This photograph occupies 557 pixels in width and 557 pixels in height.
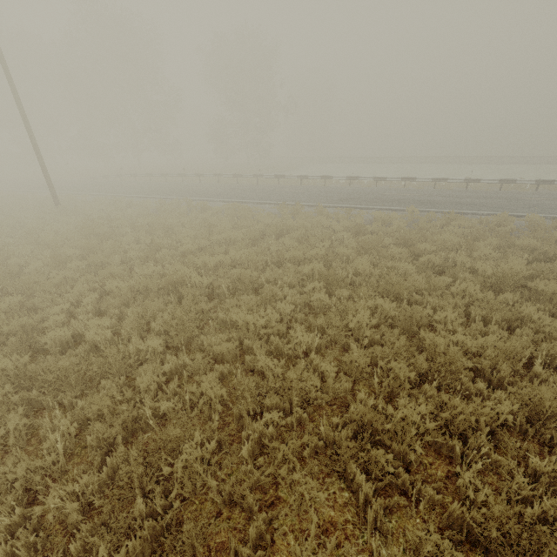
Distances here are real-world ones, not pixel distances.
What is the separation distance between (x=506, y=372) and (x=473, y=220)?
10521 mm

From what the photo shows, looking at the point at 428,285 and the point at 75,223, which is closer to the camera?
the point at 428,285

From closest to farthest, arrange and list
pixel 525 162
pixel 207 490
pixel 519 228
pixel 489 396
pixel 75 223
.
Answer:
pixel 207 490
pixel 489 396
pixel 519 228
pixel 75 223
pixel 525 162

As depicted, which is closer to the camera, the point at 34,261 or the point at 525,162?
the point at 34,261

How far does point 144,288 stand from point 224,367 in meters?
3.53

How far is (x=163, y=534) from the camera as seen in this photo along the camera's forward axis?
2.86 meters

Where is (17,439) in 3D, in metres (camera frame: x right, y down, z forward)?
(-3.45, 2.14, 3.69)

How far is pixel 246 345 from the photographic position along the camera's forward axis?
531 centimetres

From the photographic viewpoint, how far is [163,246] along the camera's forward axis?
31.9 feet

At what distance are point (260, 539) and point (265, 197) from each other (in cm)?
1737

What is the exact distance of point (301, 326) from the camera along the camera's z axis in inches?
223

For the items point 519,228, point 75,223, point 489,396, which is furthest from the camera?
point 75,223

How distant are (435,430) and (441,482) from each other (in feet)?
2.06

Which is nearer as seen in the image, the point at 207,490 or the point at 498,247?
the point at 207,490

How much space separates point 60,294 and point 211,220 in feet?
21.7

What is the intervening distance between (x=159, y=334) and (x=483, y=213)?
15.2m

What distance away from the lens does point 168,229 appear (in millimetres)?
12898

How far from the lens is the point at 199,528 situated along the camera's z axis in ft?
9.11

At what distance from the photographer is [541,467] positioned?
3139 mm

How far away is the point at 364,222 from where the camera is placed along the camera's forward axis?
1299cm

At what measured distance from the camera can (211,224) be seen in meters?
11.9

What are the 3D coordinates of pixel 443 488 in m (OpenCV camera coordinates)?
(1.91, 2.43, 3.22)
